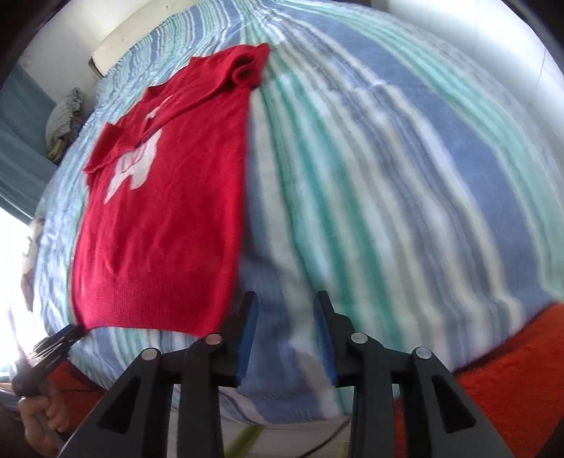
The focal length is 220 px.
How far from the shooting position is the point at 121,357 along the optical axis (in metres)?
0.149

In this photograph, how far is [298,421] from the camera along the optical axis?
116mm

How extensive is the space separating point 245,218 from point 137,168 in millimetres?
191

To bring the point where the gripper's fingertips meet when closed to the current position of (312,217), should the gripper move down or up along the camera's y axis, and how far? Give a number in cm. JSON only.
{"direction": "up", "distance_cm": 5.2}

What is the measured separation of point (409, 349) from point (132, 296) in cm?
21.0

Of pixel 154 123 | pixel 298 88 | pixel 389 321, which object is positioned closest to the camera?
pixel 389 321

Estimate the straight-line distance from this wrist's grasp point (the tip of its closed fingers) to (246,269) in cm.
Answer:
3.2

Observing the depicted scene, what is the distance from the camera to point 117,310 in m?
0.154

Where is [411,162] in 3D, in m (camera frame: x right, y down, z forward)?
(0.089, -0.056, 0.126)

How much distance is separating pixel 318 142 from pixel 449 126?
118 millimetres

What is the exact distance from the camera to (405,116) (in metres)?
0.139

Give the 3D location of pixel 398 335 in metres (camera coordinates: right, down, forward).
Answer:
(0.062, 0.050, 0.097)

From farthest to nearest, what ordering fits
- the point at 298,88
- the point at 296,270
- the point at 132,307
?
1. the point at 298,88
2. the point at 132,307
3. the point at 296,270

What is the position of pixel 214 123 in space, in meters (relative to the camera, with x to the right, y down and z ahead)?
(-0.073, -0.125, 0.195)

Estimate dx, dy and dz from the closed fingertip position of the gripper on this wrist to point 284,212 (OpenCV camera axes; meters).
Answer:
(-0.001, -0.056, 0.013)

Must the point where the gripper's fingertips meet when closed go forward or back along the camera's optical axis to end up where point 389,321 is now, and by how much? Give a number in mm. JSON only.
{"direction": "back", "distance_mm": 28}

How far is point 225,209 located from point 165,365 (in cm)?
11.3

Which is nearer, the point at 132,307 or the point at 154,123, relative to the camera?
the point at 132,307

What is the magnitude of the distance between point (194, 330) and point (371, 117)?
213 millimetres

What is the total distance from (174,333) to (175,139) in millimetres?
204

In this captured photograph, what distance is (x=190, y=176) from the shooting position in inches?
6.85

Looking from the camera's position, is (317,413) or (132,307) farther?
(132,307)

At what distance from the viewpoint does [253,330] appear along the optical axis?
96 mm

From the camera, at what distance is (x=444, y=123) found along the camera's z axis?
12.5cm

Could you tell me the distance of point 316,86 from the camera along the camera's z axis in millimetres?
186

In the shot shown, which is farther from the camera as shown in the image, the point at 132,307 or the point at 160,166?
the point at 160,166

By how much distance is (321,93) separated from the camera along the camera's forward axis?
0.179m
